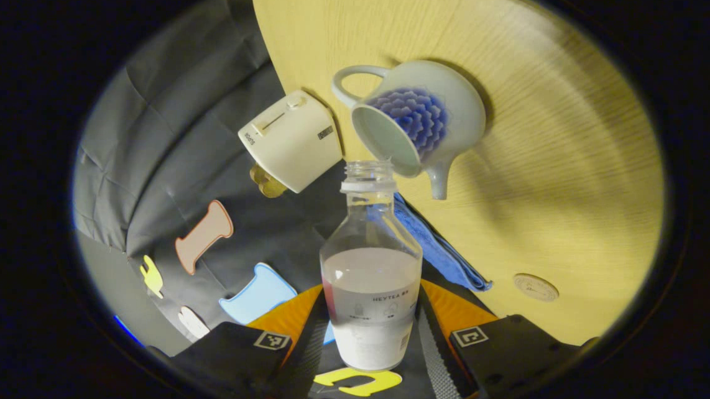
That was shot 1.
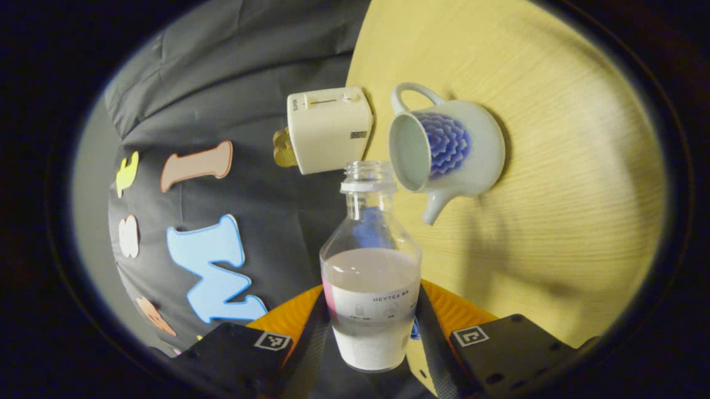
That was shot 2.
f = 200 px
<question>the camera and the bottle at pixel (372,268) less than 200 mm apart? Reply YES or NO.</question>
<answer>YES</answer>
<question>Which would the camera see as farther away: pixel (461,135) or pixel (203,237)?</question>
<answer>pixel (203,237)</answer>
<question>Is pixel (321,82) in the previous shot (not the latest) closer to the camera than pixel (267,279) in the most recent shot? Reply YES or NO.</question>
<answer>YES</answer>
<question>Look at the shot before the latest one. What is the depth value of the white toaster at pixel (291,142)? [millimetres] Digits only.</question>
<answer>320</answer>
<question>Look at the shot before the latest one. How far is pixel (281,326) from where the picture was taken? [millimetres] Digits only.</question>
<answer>79</answer>
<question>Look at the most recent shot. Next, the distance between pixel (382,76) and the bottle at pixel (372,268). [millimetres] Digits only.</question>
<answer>351</answer>
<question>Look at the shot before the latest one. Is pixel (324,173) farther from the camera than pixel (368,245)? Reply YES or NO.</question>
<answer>YES</answer>
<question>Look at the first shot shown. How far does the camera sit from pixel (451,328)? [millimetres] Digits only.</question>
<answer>69</answer>
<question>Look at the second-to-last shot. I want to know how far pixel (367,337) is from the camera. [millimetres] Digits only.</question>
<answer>93</answer>
